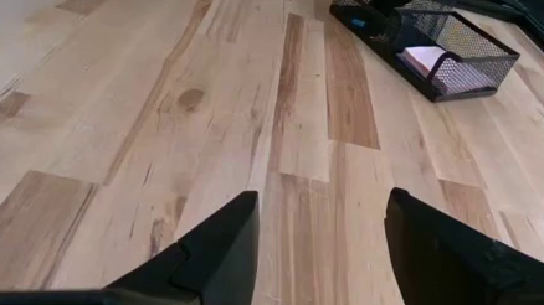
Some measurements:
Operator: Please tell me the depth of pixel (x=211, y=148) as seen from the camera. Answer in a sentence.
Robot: Pixel (x=211, y=148) has a depth from the camera of 27.7 cm.
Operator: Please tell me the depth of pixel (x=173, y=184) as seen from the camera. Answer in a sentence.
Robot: Pixel (x=173, y=184) has a depth from the camera of 24.5 cm.
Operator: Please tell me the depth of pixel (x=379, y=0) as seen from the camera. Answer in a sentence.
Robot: Pixel (x=379, y=0) has a depth from the camera of 47.3 cm.
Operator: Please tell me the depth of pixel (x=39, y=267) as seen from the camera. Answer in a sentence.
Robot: Pixel (x=39, y=267) has a depth from the camera of 19.1 cm.
